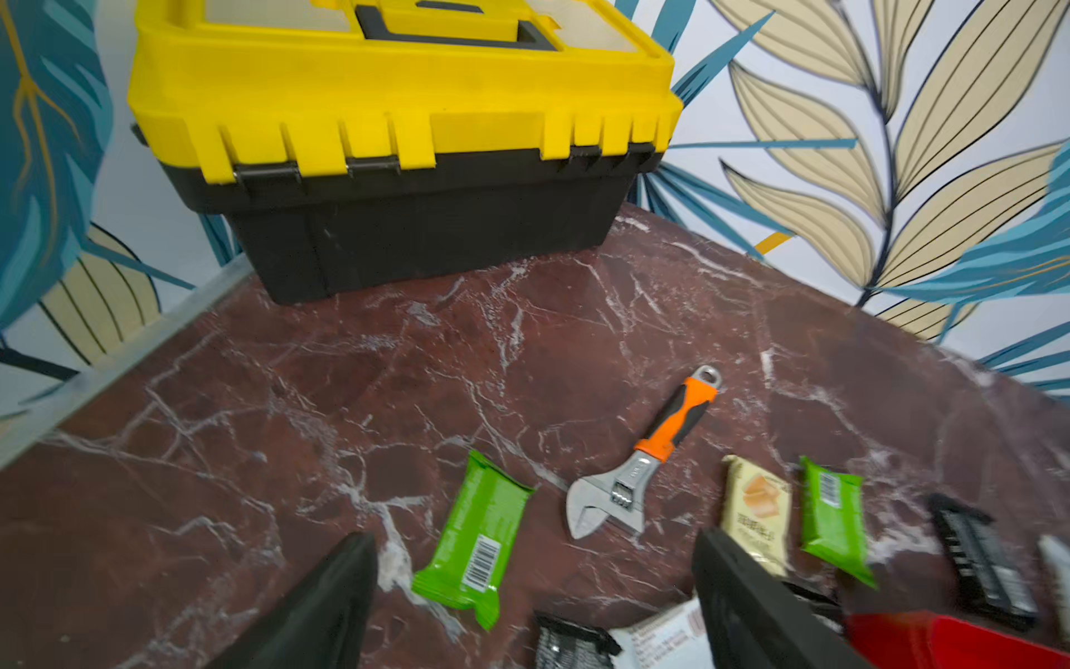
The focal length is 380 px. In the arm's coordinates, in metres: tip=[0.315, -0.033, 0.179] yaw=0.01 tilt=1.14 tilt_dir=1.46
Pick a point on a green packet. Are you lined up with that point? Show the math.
Green packet: pixel (475, 545)
Going straight down, the gripper lands at: (461, 599)
Offset right in the image ≈ 0.005 m
Offset up in the image ≈ 0.027 m
Image right, in the arm's axes = (cos(yaw), sin(yaw)) = (cos(0.01), sin(0.01)) = (1.000, 0.010)
Image up, in the arm's axes = (-sin(yaw), cos(yaw)) = (-0.010, 1.000)
Move = offset right * image right + offset up * image up = 0.005 * (1.000, 0.010) + 0.027 * (-0.010, 1.000) = (0.005, 0.027) m
New position = tip + move = (0.315, -0.033) + (0.005, 0.027) = (0.320, -0.006) m
Distance to move = sqrt(0.005^2 + 0.027^2) = 0.027 m
Lined up (within 0.02 m)? 0.027 >= 0.02, so no
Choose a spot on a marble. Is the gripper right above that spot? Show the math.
Marble: pixel (406, 376)
Going straight down, the gripper lands at: (461, 599)
Offset right in the image ≈ -0.059 m
Offset up in the image ≈ 0.139 m
Image right, in the arm's axes = (cos(yaw), sin(yaw)) = (cos(0.01), sin(0.01)) = (1.000, 0.010)
Image up, in the arm's axes = (-sin(yaw), cos(yaw)) = (-0.010, 1.000)
Move = offset right * image right + offset up * image up = -0.059 * (1.000, 0.010) + 0.139 * (-0.010, 1.000) = (-0.060, 0.138) m
New position = tip + move = (0.315, -0.033) + (-0.060, 0.138) = (0.255, 0.105) m
Distance to move = sqrt((-0.060)^2 + 0.138^2) = 0.150 m
Lined up (within 0.02 m)? 0.150 >= 0.02, so no
